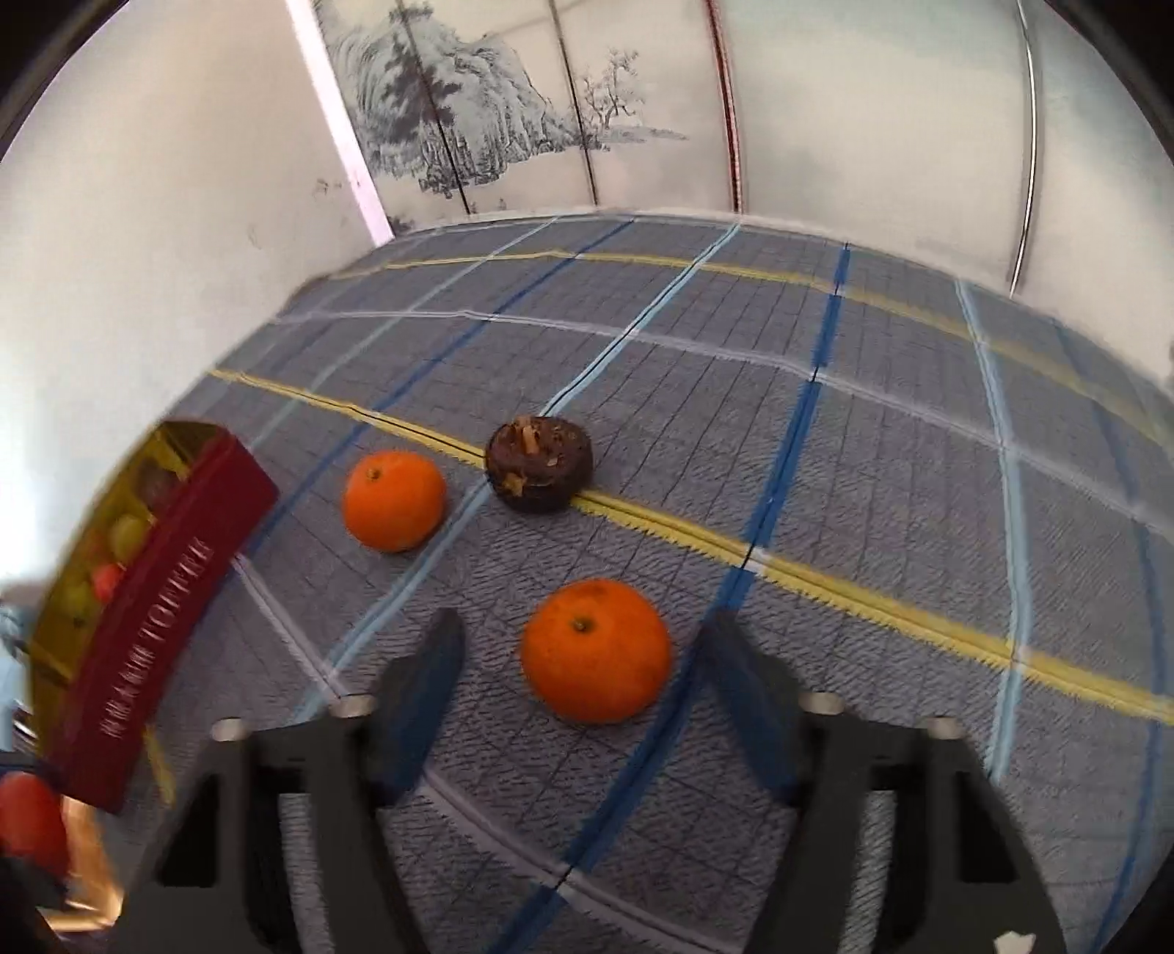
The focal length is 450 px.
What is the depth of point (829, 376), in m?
0.184
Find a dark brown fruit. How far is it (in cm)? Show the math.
Location: (540, 461)
Edge pixels: (486, 464), (593, 464)
Apparent size = 593 - 486 = 107 px
Actual size ≈ 3.8 cm
Depth = focal length · actual size / apparent size = 450 · 3.8 / 107 = 16.0 cm
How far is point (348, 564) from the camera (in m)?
0.165
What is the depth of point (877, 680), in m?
0.100
